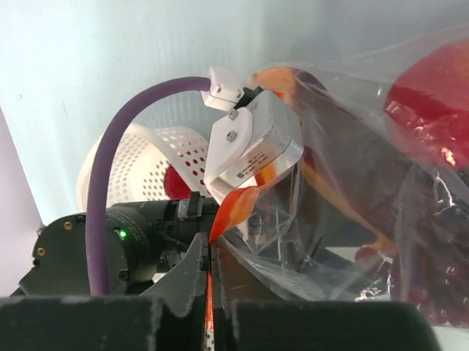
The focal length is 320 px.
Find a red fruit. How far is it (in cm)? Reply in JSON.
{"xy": [428, 103], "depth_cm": 21.6}
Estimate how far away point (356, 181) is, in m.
0.253
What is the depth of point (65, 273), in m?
0.183
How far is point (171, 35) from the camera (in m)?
0.350
